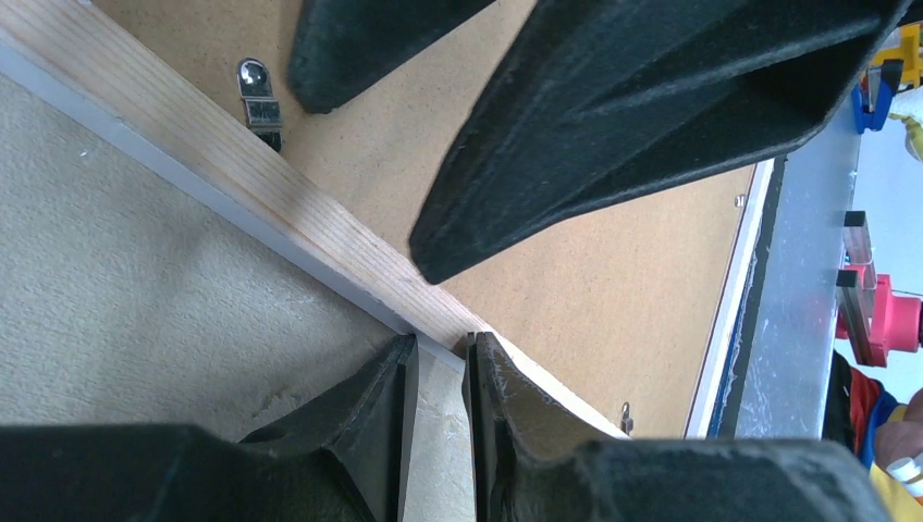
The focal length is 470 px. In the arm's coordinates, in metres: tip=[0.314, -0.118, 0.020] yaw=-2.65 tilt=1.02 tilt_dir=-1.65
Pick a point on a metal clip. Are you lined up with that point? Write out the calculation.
Metal clip: pixel (255, 84)
Spot straight below the gripper: (443, 344)
Error right in the picture ≈ -0.057 m
Error up in the picture ≈ 0.069 m
Picture right, in the arm's axes = (cos(yaw), sin(yaw)) = (cos(-2.65), sin(-2.65)) = (-0.882, -0.472)
Picture up, in the arm's axes = (-sin(yaw), cos(yaw)) = (0.472, -0.882)
Move = error right × picture right + error up × picture up = -0.057 × (-0.882, -0.472) + 0.069 × (0.472, -0.882) = (0.083, -0.034) m
Goal = tip + move = (0.314, -0.118) + (0.083, -0.034) = (0.397, -0.152) m
Distance to move = √(0.083² + (-0.034)²) = 0.090 m
Lined up (within 0.02 m)? 0.090 ≥ 0.02, so no
